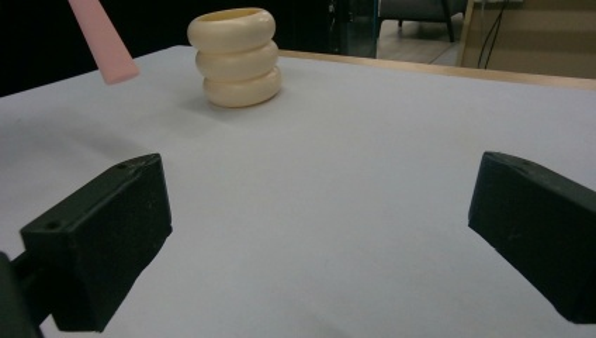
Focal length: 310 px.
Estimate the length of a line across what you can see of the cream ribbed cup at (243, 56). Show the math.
Physical size: about 9.6 cm
Opposite edges: (196, 64), (277, 51)
Size in pixels = sqrt((277 - 196)^2 + (64 - 51)^2) = 82 px
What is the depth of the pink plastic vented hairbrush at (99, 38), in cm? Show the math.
Physical size: about 2.5 cm
Opposite edges: (89, 44), (115, 31)
Size in pixels = sqrt((115 - 89)^2 + (44 - 31)^2) = 29 px
Distance = focal length * physical size / size in pixels = 310 * 2.5 / 29 = 26.7 cm
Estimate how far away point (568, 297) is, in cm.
6.6
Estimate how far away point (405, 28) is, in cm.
365.8
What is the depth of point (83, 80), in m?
0.545
